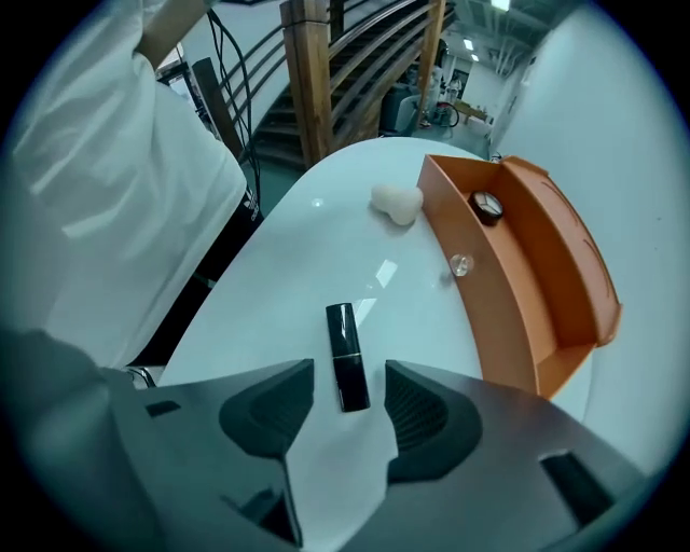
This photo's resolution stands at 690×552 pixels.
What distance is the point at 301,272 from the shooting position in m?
0.153

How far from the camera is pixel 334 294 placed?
144 millimetres

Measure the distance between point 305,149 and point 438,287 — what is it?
1223mm

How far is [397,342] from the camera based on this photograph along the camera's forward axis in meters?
0.128

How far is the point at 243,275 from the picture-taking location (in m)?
0.152

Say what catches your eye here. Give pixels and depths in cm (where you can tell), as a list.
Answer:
- open orange box (507,291)
- black lipstick (345,367): 10.9 cm

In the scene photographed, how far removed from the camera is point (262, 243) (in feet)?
0.547

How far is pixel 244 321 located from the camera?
13.3cm

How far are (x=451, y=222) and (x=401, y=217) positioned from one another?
5.0 centimetres

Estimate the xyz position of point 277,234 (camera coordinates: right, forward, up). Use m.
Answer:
(-0.081, 0.171, 0.052)

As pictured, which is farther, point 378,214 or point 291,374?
point 378,214

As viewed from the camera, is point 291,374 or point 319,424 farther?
point 319,424

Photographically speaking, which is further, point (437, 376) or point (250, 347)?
point (250, 347)

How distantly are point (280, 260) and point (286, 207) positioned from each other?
7.8cm

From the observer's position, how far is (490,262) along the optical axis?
0.327 ft

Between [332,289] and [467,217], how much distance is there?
0.436 ft

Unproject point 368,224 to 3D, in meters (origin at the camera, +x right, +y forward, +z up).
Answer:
(0.020, 0.175, 0.062)

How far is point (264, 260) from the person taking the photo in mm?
158
